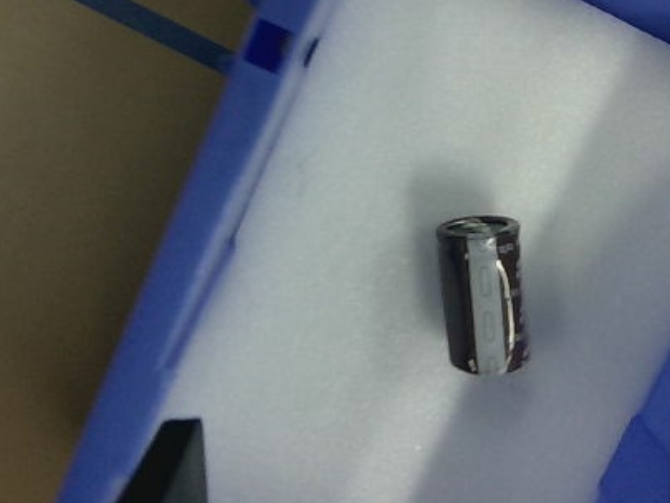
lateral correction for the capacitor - right
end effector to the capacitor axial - 12 cm
